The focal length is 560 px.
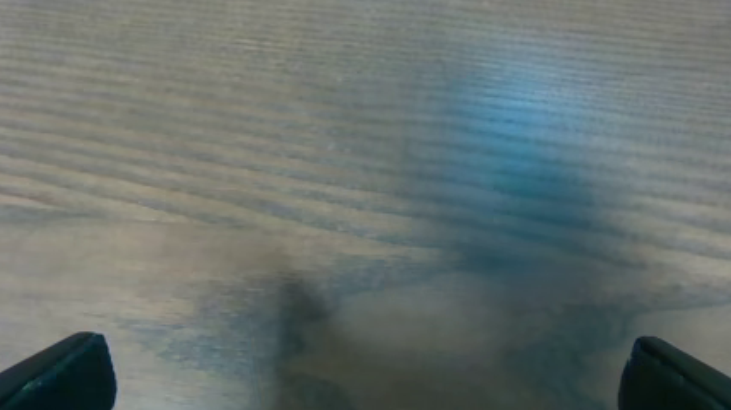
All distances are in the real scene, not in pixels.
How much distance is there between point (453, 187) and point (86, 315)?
5.11 inches

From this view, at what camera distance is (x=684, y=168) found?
0.196 m

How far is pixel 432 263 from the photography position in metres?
0.185

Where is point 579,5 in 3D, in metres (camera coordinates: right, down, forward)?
(0.089, -0.083, 0.226)

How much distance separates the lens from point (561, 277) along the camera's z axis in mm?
182

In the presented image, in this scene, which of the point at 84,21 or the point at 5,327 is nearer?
the point at 5,327

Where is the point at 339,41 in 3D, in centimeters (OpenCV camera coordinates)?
(-1.1, -6.6, 22.1)

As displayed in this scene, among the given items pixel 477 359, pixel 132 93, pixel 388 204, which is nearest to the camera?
pixel 477 359

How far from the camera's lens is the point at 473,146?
202mm

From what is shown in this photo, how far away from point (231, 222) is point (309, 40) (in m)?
0.083

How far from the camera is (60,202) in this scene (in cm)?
19.7

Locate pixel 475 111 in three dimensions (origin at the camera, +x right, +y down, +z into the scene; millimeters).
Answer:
(41, -35, 207)

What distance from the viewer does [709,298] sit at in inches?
7.03

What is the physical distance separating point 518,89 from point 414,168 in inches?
2.07

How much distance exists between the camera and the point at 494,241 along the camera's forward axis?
0.188 metres

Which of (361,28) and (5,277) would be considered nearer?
(5,277)

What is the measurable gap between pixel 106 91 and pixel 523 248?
16.9 centimetres

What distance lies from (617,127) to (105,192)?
18.8 centimetres

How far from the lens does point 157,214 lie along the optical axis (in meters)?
0.194

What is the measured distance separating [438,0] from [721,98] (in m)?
0.116

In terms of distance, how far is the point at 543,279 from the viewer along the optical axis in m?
0.182

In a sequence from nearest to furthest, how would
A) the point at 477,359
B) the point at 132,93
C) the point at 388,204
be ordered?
the point at 477,359 → the point at 388,204 → the point at 132,93

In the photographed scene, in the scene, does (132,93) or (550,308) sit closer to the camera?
(550,308)
